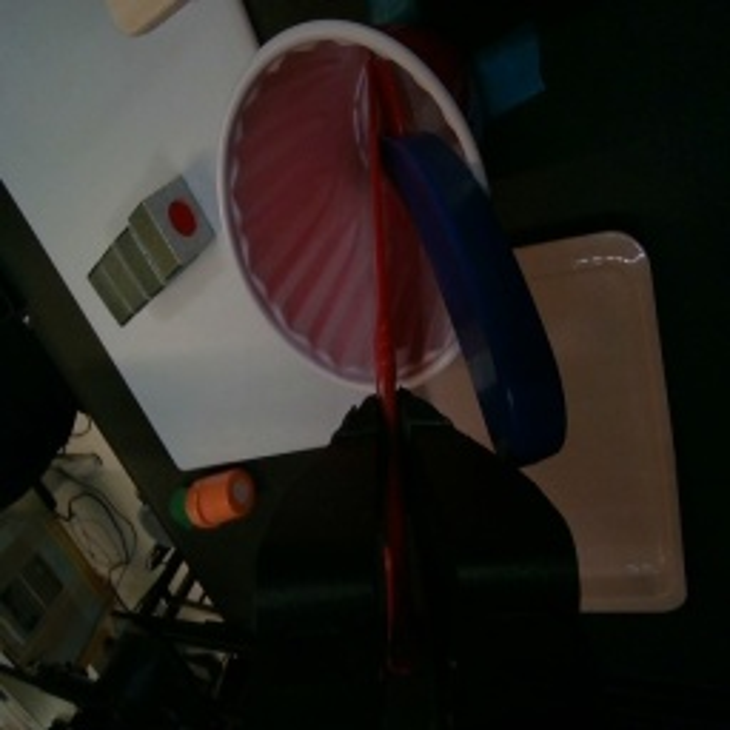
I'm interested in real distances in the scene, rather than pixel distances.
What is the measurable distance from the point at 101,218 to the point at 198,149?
0.400 ft

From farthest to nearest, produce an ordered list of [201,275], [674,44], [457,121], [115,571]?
1. [115,571]
2. [201,275]
3. [674,44]
4. [457,121]

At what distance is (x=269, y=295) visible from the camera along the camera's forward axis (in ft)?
0.61

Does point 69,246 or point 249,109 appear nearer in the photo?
point 249,109

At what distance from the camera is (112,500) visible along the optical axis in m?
1.75

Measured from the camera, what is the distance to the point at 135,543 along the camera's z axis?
184.0 cm

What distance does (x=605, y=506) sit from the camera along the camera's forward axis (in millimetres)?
305

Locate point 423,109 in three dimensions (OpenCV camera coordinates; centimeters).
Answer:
(1.9, -6.5, 15.2)

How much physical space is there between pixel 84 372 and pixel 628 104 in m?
0.51

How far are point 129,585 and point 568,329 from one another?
7.533 ft

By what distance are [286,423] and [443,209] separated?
0.29 metres

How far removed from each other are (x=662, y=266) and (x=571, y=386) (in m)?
0.07

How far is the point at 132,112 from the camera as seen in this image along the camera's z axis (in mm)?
302

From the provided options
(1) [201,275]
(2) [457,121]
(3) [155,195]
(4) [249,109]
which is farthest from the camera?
(1) [201,275]

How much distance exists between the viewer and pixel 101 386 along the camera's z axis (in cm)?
47.4

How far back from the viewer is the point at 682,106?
19.6 centimetres

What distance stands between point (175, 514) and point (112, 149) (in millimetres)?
301

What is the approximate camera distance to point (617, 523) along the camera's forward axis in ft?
1.01

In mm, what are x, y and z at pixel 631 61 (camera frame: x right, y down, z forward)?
(117, -101, 195)

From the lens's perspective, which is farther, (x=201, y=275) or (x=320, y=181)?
(x=201, y=275)

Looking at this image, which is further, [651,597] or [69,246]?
[69,246]

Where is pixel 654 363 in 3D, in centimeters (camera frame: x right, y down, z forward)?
(15.9, -0.1, 24.5)

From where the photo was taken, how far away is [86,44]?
0.29 m
